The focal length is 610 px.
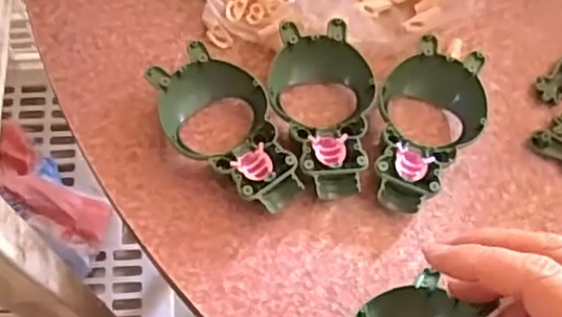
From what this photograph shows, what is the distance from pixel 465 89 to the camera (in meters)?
0.364

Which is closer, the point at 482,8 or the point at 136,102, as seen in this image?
the point at 136,102

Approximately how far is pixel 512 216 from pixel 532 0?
6.27 inches

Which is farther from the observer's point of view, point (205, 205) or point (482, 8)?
point (482, 8)

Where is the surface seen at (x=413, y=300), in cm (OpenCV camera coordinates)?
(6.4, 6.9, 30.0)

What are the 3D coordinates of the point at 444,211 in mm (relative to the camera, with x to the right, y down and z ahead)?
(92, 30, 352)

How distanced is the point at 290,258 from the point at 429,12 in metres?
0.182

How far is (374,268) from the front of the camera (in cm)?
33.2

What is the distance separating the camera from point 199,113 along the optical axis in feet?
1.176

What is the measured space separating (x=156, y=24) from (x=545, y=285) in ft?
0.881

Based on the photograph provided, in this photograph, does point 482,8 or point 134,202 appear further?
point 482,8

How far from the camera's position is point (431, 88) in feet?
1.209

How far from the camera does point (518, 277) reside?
22.2cm

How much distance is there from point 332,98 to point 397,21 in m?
0.071

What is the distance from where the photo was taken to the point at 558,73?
1.315ft

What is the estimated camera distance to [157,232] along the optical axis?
326 mm

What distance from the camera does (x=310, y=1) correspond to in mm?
372

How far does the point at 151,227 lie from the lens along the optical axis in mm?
327

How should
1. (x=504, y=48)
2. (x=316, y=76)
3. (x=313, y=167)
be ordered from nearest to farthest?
(x=313, y=167) → (x=316, y=76) → (x=504, y=48)

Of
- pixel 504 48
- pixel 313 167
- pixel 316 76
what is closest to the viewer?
pixel 313 167

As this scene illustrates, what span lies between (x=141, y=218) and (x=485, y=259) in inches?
7.05

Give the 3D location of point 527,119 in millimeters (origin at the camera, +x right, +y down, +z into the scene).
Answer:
(149, -23, 385)

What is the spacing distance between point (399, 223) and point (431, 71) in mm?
92
